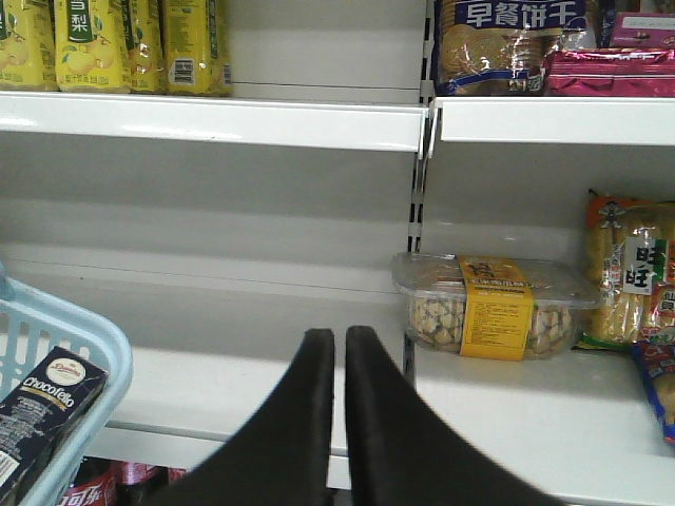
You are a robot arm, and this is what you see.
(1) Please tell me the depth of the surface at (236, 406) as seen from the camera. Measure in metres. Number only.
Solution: 0.531
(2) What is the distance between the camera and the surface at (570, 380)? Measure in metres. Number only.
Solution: 0.593
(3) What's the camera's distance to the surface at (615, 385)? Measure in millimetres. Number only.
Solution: 586
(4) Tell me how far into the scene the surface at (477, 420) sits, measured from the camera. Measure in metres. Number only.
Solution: 0.517
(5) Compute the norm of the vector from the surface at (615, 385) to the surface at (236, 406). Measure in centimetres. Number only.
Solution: 41.4
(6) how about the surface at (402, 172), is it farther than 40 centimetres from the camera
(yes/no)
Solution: Yes.
